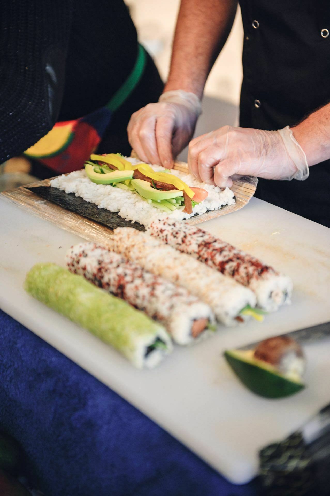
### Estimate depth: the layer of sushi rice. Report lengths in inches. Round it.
34

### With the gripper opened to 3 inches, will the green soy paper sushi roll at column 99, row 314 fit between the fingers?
yes

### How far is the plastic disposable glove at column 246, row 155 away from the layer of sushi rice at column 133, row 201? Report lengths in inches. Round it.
6

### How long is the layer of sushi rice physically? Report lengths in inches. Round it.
9

